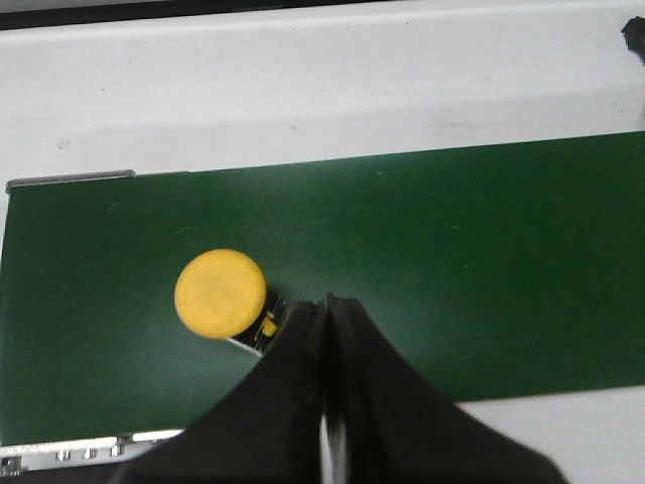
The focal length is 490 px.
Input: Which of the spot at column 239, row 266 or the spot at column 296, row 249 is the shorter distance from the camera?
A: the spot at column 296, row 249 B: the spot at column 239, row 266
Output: B
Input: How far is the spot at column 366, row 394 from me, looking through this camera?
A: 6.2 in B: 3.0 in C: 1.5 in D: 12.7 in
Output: B
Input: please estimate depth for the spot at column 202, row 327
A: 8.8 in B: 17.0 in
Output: A
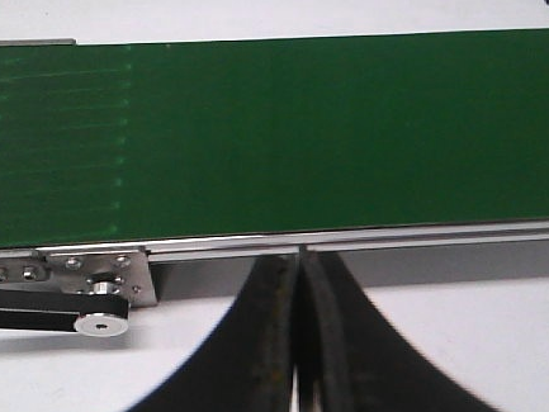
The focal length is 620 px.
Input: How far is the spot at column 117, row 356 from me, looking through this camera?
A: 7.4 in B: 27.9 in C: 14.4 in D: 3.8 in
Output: C
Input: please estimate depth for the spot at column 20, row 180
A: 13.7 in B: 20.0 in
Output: A
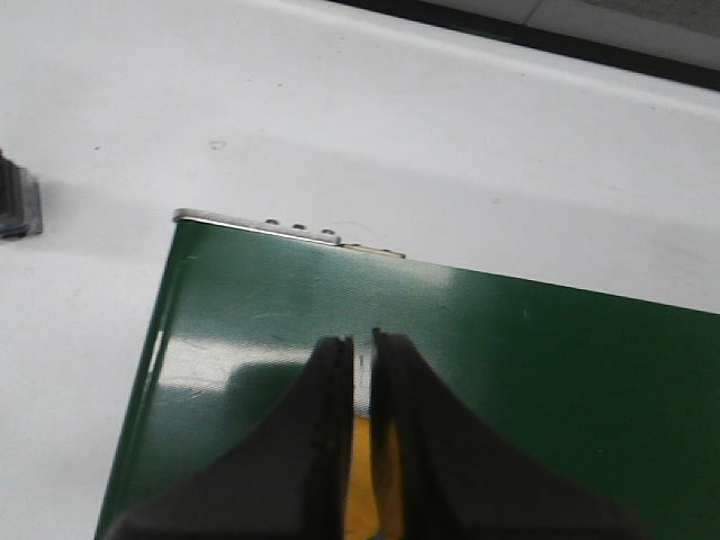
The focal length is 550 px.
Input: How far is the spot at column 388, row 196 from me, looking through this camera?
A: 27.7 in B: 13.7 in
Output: B
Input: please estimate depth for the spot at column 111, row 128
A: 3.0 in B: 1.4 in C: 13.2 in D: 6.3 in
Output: C
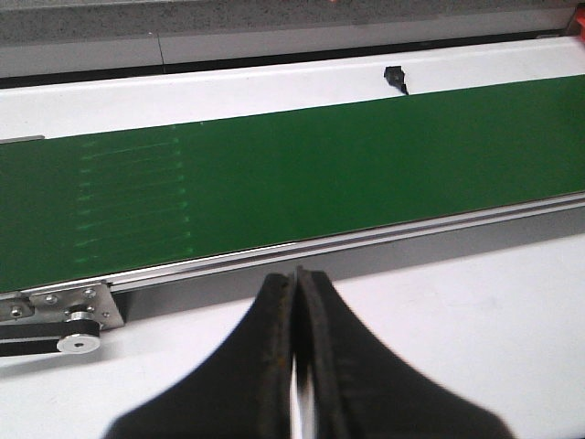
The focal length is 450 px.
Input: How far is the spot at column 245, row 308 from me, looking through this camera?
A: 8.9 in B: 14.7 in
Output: B
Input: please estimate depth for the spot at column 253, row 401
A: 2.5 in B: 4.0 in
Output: A
